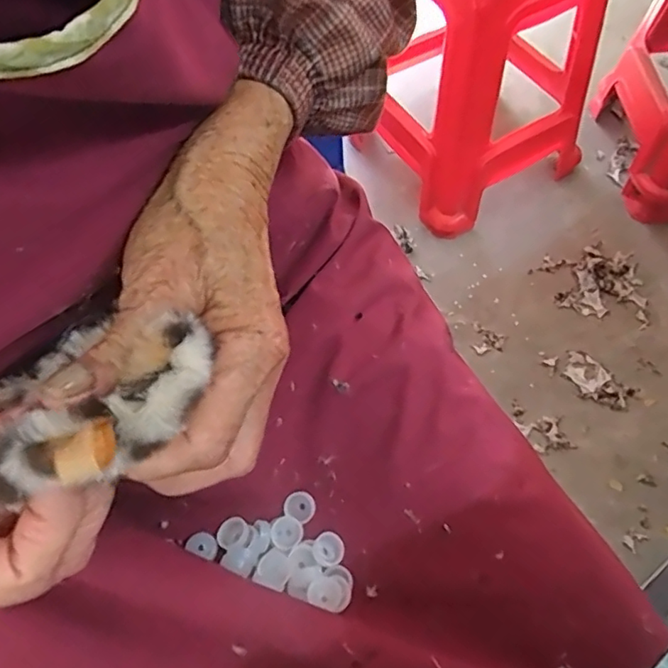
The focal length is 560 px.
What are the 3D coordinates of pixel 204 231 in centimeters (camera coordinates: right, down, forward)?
(-4.8, -3.8, 21.2)

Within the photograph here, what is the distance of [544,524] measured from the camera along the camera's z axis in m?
0.282

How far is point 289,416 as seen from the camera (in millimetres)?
301

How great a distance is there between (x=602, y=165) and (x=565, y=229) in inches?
8.43

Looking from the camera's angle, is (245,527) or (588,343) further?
(588,343)

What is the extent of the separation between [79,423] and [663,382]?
1006mm

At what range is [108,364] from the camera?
0.207 m

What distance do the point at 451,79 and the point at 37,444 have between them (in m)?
0.886

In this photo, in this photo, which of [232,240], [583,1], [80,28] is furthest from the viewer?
[583,1]

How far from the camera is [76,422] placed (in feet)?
0.622

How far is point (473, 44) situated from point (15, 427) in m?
0.853

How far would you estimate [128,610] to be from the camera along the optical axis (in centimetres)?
27.8

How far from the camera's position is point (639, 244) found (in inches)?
42.30

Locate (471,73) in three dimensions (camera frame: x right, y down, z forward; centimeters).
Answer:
(21.8, -41.3, 85.7)

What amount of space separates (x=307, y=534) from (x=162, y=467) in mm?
126

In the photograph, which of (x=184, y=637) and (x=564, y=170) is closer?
(x=184, y=637)

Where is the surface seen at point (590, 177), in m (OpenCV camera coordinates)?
(0.565, -0.346, 1.177)

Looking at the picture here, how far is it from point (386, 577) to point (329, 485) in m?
0.055

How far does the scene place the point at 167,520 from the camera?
0.307 meters

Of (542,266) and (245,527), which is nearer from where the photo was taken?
(245,527)

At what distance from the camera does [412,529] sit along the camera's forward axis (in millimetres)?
292

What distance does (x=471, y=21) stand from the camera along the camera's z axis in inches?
31.65

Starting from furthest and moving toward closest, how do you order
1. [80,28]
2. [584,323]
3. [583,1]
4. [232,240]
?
[584,323]
[583,1]
[232,240]
[80,28]
